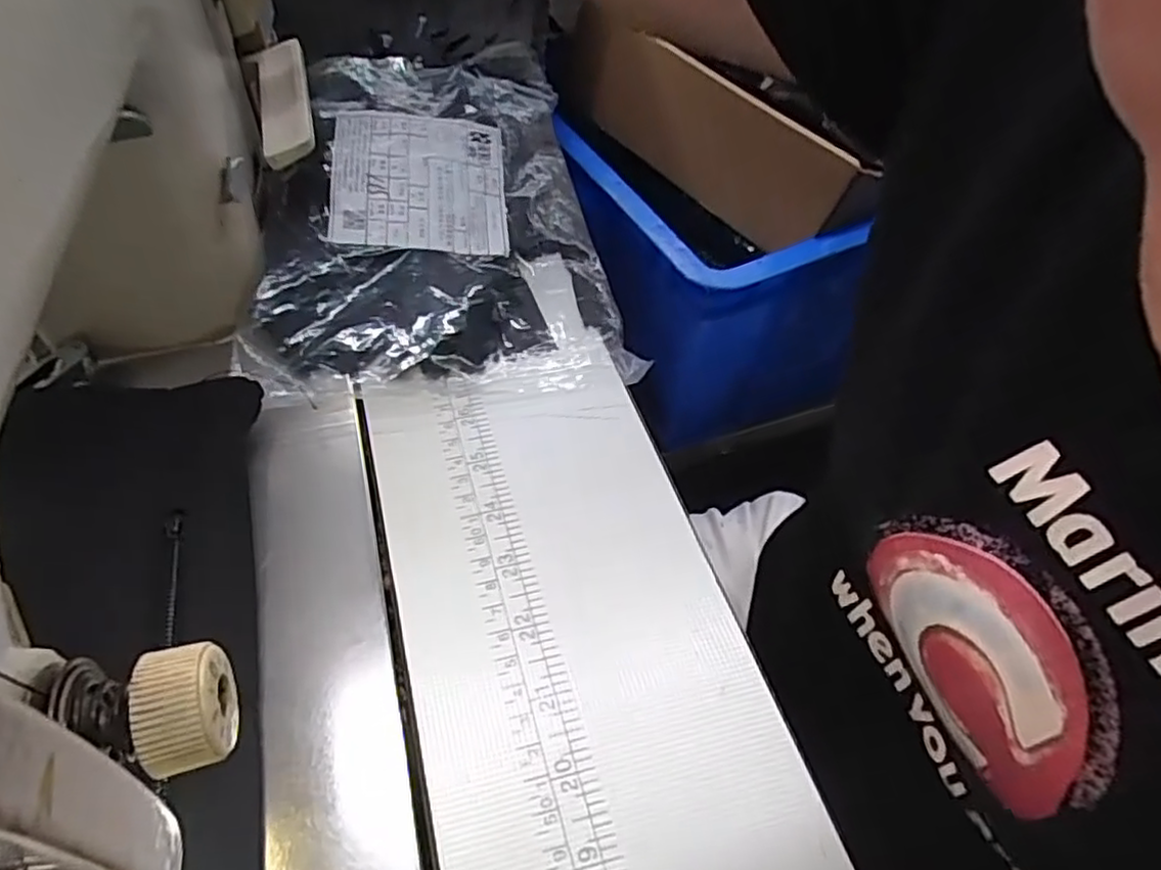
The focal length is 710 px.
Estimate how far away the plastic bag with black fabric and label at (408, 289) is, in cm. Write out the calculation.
Edges: (253, 362), (650, 362)
Actual span ≈ 20.8 cm
Span in pixels = 650 - 253 = 397 px
Distance = focal length × actual span / span in pixels = 710 × 20.8 / 397 = 37.2 cm
